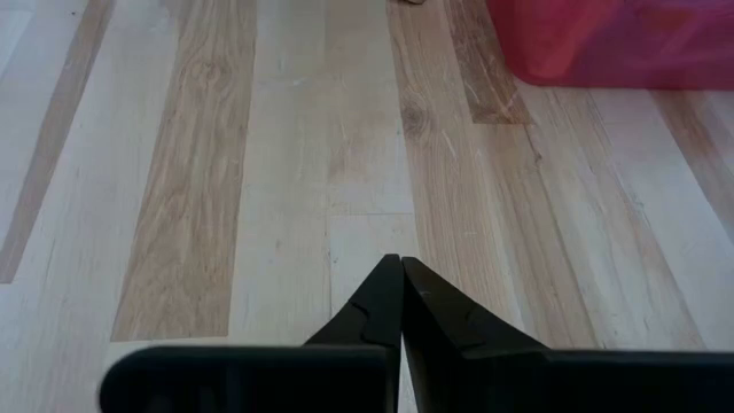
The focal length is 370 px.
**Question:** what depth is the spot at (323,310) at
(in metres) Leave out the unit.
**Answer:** 0.17

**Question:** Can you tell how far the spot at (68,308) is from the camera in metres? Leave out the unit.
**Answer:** 0.15

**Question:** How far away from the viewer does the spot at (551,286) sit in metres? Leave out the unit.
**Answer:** 0.18

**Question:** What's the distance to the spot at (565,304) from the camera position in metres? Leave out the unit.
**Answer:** 0.18

